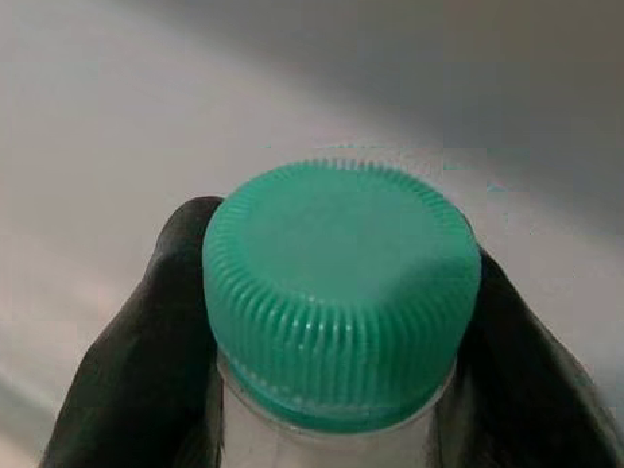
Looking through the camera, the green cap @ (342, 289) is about 6 cm away.
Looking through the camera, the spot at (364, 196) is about 7 cm away.
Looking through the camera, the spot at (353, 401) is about 6 cm away.
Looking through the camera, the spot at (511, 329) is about 7 cm away.
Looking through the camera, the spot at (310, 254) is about 6 cm away.
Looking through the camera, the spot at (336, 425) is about 7 cm away.
